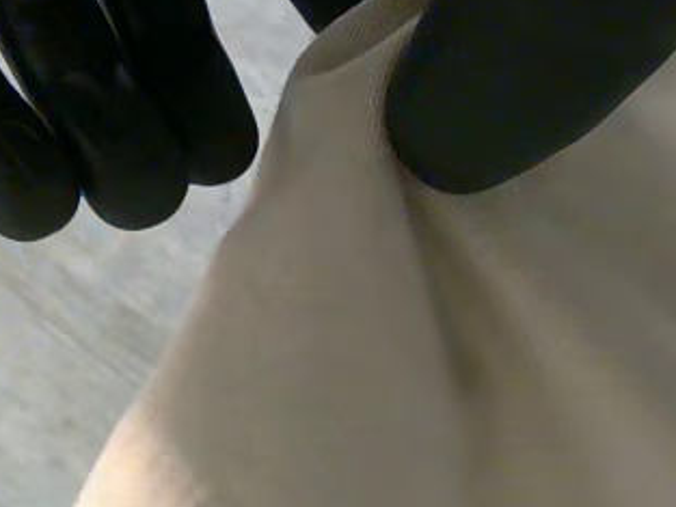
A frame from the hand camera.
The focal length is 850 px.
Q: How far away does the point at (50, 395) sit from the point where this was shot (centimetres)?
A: 69.8 cm
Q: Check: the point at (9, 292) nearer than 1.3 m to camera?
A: yes
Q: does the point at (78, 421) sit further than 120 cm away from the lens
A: no
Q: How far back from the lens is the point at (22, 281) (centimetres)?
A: 71.5 cm
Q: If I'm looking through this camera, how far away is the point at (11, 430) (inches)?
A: 27.0 in
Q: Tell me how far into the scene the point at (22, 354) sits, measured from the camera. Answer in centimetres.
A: 70.1 cm
